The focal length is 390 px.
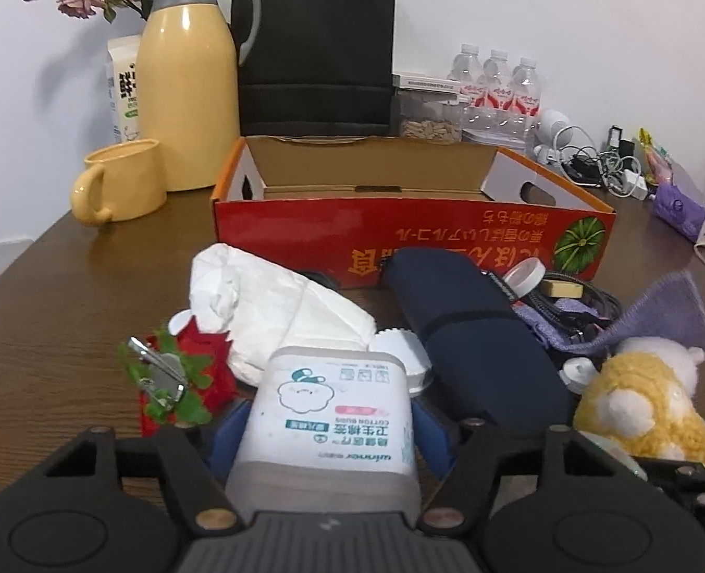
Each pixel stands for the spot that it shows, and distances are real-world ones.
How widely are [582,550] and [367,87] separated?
24.63 inches

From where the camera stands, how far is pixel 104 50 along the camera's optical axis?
54.3 centimetres

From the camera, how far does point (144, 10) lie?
1.388 feet

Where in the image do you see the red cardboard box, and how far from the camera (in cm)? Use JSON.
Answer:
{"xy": [413, 234], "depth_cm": 26.3}

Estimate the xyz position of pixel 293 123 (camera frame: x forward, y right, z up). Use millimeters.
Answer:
(581, -92, 262)

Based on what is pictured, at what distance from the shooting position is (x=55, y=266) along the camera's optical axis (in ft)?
0.987

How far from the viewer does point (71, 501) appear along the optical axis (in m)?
0.049

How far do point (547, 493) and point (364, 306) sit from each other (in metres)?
0.210

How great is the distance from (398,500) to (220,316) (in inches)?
5.26

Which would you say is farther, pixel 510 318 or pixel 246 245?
pixel 246 245

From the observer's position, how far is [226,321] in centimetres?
19.8

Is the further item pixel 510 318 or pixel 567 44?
pixel 567 44

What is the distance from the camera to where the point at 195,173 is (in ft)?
1.488

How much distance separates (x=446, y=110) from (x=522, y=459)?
59.7cm

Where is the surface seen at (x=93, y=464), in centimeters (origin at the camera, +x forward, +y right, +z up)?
(7.4, -6.4, -4.4)

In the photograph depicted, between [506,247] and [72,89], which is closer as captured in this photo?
[506,247]

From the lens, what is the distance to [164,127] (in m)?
0.415

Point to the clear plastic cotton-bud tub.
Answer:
(329, 416)

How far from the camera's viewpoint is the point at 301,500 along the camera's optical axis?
100 mm
